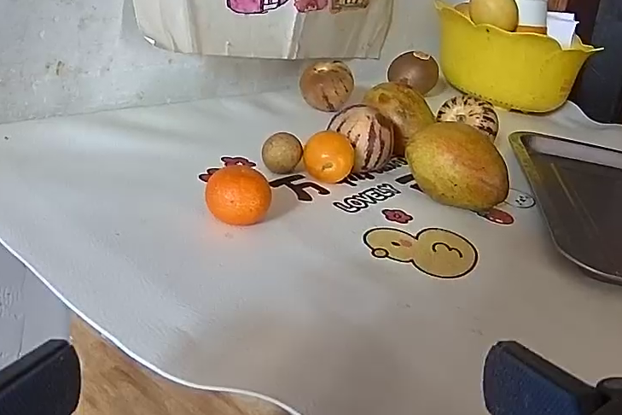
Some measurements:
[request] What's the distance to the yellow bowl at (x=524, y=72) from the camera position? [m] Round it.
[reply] about 0.67 m
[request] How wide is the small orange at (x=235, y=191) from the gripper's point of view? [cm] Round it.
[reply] about 3 cm
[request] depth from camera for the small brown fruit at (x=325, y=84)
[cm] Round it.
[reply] about 55 cm
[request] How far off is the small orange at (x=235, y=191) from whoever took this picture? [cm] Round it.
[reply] about 32 cm
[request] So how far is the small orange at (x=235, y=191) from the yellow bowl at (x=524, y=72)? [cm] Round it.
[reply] about 48 cm
